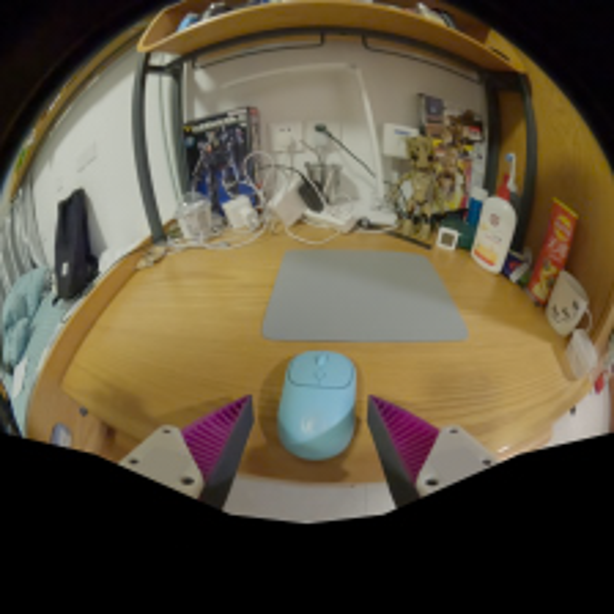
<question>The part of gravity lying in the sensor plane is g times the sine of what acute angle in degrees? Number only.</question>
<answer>49</answer>
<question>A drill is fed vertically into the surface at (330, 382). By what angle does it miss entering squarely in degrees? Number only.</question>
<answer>12</answer>
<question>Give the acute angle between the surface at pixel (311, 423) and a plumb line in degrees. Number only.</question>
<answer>77</answer>
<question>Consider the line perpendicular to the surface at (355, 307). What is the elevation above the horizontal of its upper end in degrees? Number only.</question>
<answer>90</answer>
